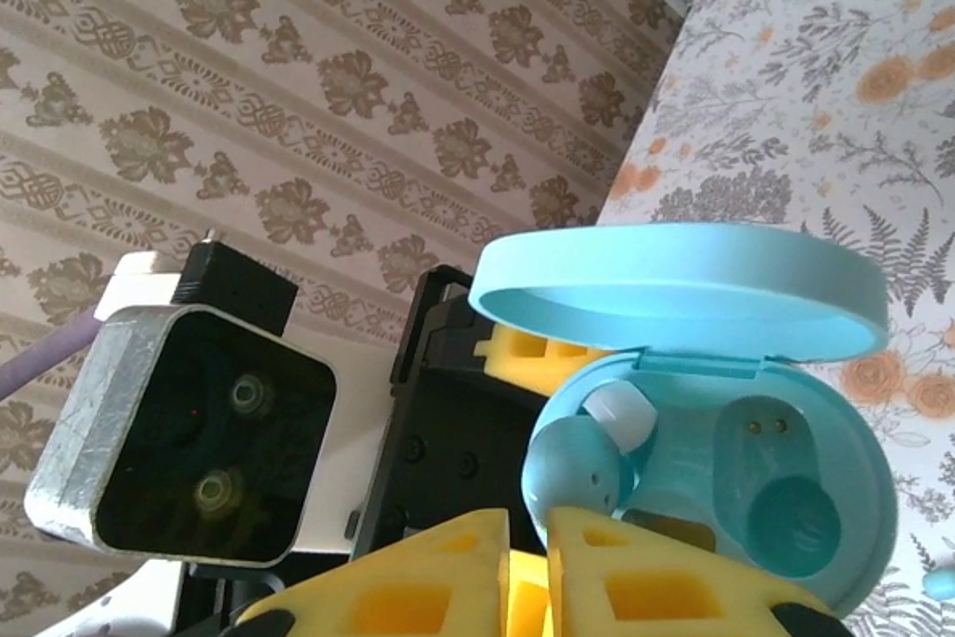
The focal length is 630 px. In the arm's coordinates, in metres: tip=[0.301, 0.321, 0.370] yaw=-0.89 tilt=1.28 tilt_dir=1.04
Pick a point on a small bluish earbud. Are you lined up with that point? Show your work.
Small bluish earbud: pixel (952, 579)
Where the gripper would land if lowered vertically: right of the picture
Gap right in the picture ≈ -0.053 m
Gap up in the picture ≈ 0.056 m
Picture right, in the arm's axes = (cos(yaw), sin(yaw)) = (cos(-0.89), sin(-0.89)) = (0.629, -0.777)
Picture up, in the arm's axes = (-sin(yaw), cos(yaw)) = (0.777, 0.629)
Move = gap right × picture right + gap up × picture up = -0.053 × (0.629, -0.777) + 0.056 × (0.777, 0.629) = (0.010, 0.076) m
Goal = tip + move = (0.301, 0.321) + (0.010, 0.076) = (0.311, 0.397) m
Length of the move = √(0.010² + 0.076²) = 0.077 m
Lined up (within 0.02 m)? 0.077 ≥ 0.02, so no
